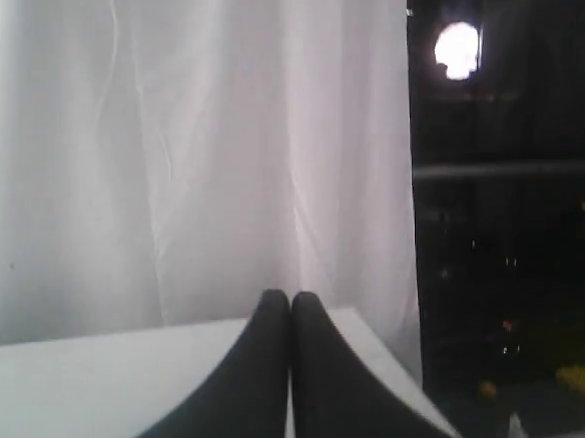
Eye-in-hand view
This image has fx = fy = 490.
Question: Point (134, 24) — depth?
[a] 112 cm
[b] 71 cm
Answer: b

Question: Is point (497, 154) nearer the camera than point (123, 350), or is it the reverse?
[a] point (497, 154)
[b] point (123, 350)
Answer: b

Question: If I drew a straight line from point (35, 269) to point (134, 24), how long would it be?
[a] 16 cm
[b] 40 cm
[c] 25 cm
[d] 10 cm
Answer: b

